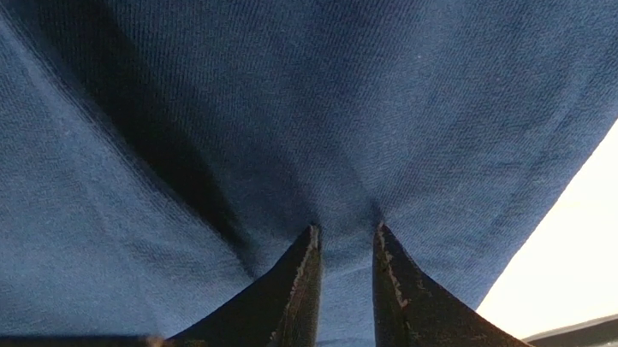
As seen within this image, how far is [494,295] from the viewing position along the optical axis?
0.187 m

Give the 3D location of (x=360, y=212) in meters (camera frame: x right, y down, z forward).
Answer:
(0.013, 0.010, 0.141)

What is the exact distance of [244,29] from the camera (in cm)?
10.3

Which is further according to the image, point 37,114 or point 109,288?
point 109,288

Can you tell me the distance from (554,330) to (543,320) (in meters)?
0.013

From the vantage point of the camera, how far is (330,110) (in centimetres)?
11.6

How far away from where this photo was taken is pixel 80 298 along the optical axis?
6.78 inches

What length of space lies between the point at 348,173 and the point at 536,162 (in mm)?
45

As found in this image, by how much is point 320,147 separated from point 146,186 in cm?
4.0

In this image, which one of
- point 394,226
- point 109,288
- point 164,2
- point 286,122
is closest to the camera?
point 164,2

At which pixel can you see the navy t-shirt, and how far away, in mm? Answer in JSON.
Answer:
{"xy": [180, 44], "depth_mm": 105}

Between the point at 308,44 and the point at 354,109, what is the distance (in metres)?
0.018

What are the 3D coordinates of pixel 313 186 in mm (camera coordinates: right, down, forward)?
(1, 3, 133)

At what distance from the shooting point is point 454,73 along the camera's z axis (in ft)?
0.363

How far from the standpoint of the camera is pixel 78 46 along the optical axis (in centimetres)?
10.3

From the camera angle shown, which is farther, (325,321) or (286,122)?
(325,321)

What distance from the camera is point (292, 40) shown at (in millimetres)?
104

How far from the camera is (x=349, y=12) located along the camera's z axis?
0.321 ft
